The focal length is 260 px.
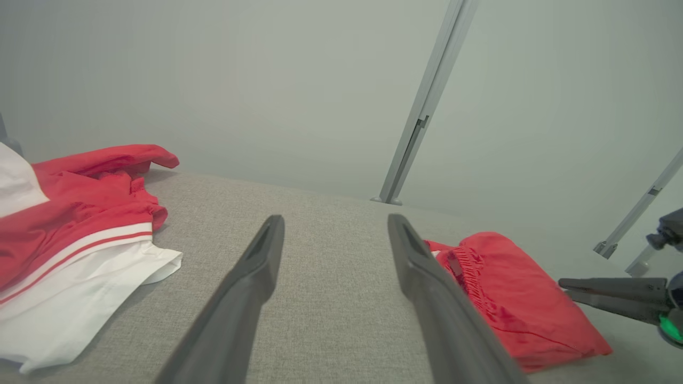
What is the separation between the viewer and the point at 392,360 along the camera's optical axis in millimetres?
210

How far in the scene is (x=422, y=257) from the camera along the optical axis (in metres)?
0.080

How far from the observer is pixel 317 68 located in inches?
24.09

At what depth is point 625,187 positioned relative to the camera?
930mm

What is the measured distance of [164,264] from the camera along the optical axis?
215 mm

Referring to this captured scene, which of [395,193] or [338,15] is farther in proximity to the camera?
[395,193]

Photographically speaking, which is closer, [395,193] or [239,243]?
[239,243]

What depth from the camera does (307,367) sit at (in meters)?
0.190

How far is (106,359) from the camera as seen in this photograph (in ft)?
0.530

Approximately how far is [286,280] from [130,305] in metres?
0.122

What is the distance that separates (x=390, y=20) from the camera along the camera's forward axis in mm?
583

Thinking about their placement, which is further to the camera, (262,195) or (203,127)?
(203,127)

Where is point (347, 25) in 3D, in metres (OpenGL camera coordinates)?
(0.013, 0.402, -0.576)

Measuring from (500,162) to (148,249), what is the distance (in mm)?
911

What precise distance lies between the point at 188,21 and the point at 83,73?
263mm

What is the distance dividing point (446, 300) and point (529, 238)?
0.550m

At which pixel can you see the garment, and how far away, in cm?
[511,299], 25.9 cm

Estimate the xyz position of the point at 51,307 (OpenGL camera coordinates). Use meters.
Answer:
(-0.188, -0.067, -0.159)
